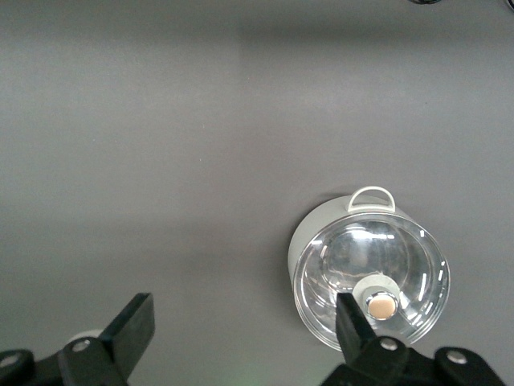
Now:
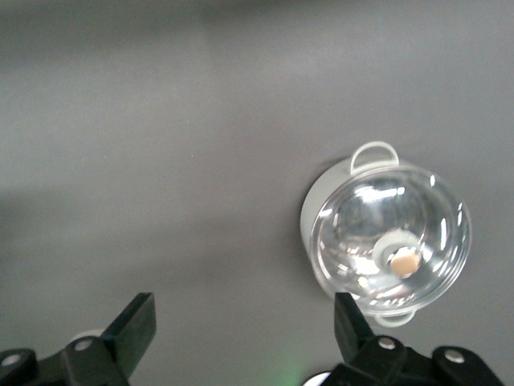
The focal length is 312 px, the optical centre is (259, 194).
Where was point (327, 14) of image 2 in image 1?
[356, 59]
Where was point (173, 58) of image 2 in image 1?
[204, 65]
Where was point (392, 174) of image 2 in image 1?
[386, 219]
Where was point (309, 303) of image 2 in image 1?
[280, 327]
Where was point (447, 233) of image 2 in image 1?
[426, 287]
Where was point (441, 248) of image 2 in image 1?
[418, 300]
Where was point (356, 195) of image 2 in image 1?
[349, 231]
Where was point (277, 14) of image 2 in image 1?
[310, 47]
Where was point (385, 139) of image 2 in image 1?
[385, 185]
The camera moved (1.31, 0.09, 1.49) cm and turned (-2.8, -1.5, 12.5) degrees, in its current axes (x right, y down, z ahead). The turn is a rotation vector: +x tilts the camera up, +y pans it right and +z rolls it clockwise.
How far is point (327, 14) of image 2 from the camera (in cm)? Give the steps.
Same point in image 1: (356, 59)
Lens distortion: small
With the camera's turn undone = (356, 59) rotated by (2.8, 1.5, -12.5) degrees = (333, 20)
Shift in x = 333 - 327 = 6 px, too small to triangulate
Depth by eye ≈ 50.6 cm
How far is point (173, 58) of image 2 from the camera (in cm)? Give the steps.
Same point in image 1: (204, 65)
Lens distortion: small
With the camera's turn undone = (204, 65) rotated by (2.8, 1.5, -12.5) degrees = (183, 62)
Shift in x = 183 - 173 = 10 px
Pixels from centre = 183 - 259 = -76 px
Depth = (focal length × move right - pixels from centre × move ahead) / shift = (312 × 1.31 - (-76) × 1.49) / 10 = (408.72 - (-113.24)) / 10 = 521.96 / 10 = 52.2 cm
